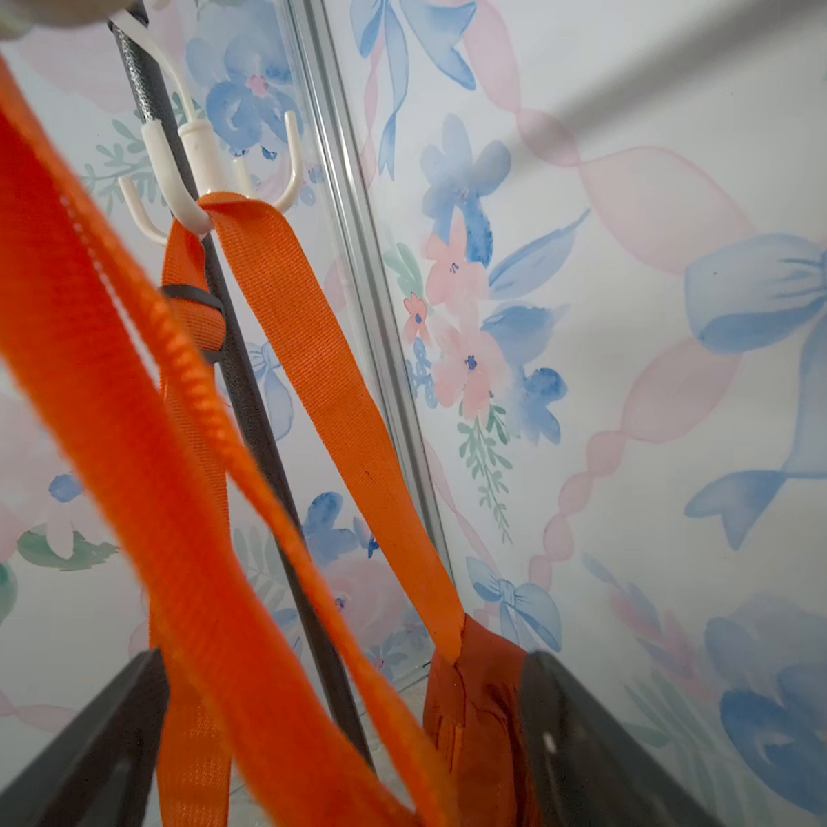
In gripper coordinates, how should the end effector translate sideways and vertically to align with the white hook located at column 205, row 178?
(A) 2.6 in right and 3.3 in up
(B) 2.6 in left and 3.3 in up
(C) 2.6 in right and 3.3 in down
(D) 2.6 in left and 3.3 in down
B

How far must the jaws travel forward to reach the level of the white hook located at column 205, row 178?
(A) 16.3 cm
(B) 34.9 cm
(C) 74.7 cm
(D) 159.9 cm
A

